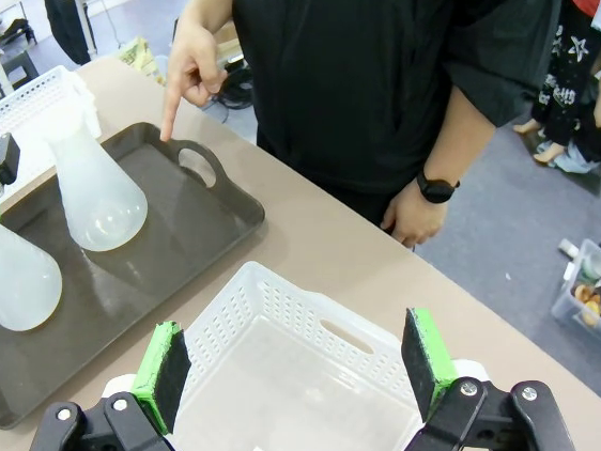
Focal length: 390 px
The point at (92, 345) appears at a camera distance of 0.358m.
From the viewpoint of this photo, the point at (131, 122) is 0.598m away.
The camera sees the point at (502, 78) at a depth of 0.371m.
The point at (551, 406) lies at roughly 0.076m from the camera.
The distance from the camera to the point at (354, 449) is 0.306m.
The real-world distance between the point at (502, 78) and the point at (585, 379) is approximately 1.438m.
